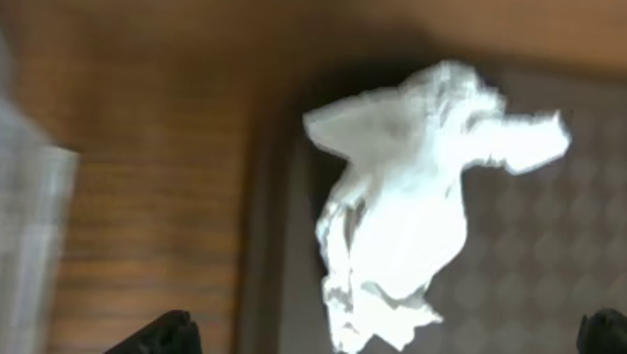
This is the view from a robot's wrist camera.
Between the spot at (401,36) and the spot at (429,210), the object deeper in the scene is the spot at (401,36).
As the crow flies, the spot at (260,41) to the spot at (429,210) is four inches.
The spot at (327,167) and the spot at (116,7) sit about four inches from each other.
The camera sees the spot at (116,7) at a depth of nine inches.
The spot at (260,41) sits nine inches from the camera.
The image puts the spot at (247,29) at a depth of nine inches.
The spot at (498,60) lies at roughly ten inches from the camera.
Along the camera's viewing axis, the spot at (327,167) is nine inches out.
